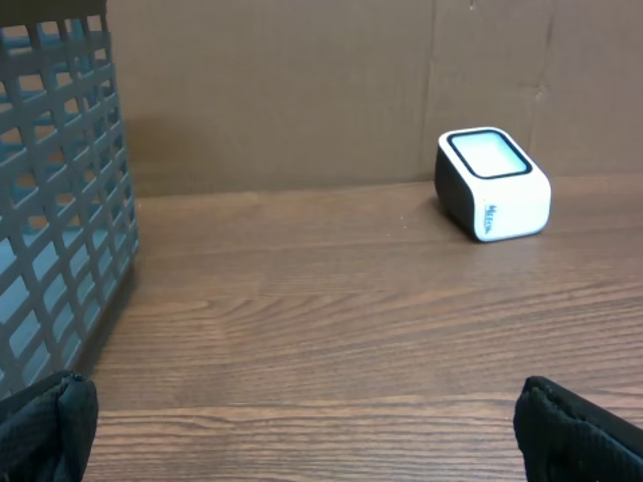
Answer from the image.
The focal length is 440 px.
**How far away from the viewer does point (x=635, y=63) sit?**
It's about 22.1 in away.

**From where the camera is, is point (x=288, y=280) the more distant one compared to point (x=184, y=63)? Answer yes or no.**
no

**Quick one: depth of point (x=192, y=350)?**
Point (x=192, y=350) sits about 13.7 in away.

